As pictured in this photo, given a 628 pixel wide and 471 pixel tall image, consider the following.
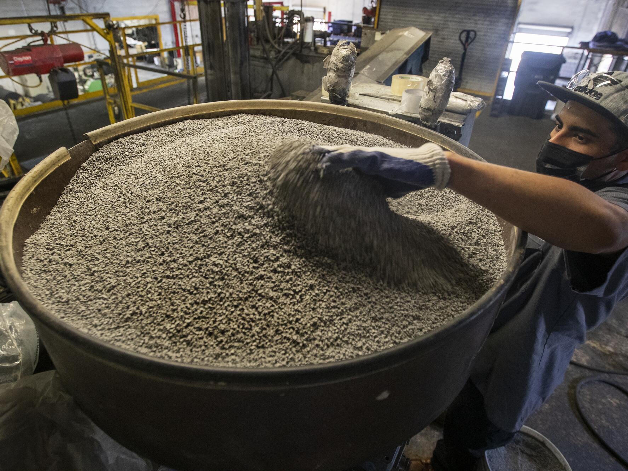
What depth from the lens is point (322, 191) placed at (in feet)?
2.82

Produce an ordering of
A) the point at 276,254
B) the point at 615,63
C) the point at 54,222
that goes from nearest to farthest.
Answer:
the point at 276,254 < the point at 54,222 < the point at 615,63

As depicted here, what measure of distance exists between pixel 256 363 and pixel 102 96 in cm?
623

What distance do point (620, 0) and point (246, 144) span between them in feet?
24.5

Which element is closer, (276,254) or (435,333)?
(435,333)

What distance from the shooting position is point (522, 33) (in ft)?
23.6

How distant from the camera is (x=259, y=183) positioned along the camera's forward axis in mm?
926

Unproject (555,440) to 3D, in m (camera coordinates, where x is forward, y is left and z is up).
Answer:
(1.82, -1.17, -0.99)

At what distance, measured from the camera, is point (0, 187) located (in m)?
3.07

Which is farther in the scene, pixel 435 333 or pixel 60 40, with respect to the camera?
pixel 60 40

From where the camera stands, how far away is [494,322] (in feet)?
4.34

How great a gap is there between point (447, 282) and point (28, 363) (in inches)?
50.0

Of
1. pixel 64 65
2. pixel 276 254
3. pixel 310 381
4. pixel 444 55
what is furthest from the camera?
pixel 444 55

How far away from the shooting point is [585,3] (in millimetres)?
6503

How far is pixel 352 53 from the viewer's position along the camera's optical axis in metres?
1.97

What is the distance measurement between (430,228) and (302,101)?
32.5 inches

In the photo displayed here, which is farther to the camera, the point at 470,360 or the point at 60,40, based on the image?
the point at 60,40

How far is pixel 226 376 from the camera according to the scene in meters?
0.54

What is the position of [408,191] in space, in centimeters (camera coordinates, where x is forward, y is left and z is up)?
(95, -24, 11)

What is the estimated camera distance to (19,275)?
27.6 inches

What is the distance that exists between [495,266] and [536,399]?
71 cm

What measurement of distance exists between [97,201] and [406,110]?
6.17ft

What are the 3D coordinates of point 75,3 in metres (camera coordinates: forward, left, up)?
(5.36, 3.26, 3.19)
